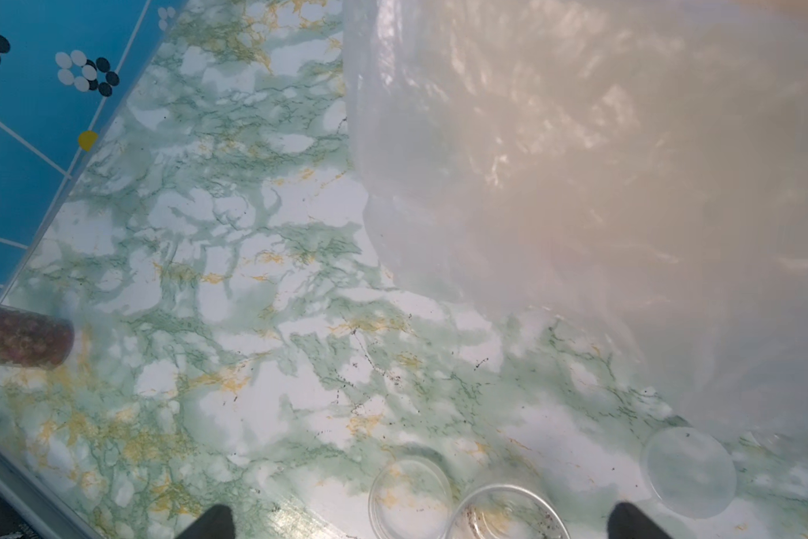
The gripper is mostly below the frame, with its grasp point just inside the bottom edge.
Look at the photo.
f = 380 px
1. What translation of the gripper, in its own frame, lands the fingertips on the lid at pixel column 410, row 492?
0.2 cm left / 17.6 cm down / 15.3 cm forward
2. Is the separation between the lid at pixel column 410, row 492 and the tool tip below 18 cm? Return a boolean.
false
